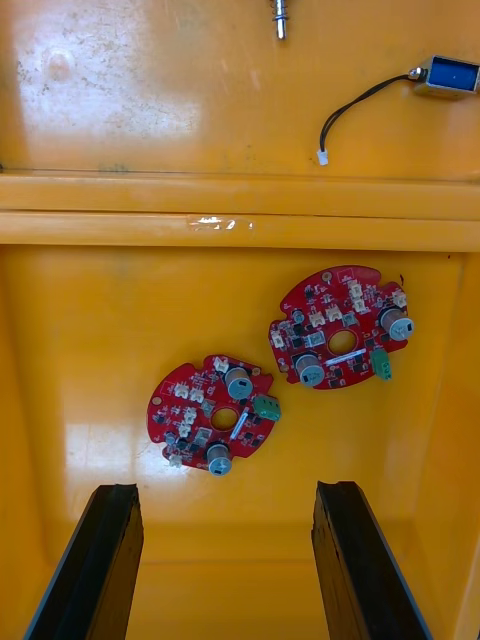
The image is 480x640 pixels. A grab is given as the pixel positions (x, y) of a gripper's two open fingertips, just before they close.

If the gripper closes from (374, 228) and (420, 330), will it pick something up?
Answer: No

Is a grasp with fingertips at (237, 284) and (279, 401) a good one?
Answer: No

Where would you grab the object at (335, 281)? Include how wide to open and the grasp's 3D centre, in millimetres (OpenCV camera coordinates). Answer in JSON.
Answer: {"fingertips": [[277, 271], [313, 391]], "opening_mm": 90, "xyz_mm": [44, 16, 261]}

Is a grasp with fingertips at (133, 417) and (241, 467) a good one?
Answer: Yes

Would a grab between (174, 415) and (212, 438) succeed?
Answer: No

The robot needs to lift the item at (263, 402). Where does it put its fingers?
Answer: [[140, 393], [242, 459]]

